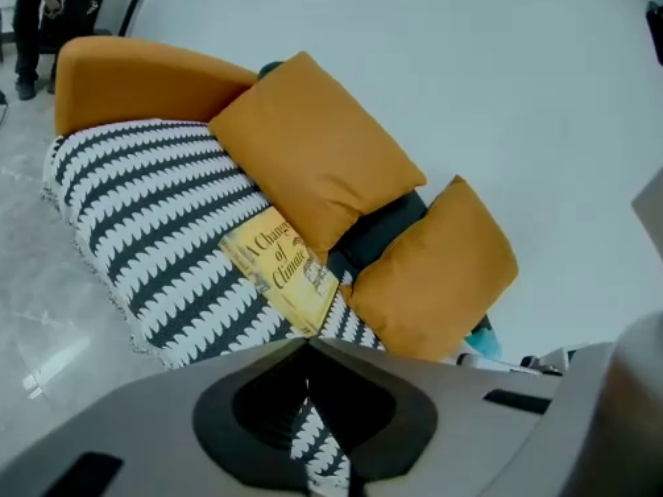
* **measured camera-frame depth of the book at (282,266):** 14.2 in.
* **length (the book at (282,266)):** 9.3 in.
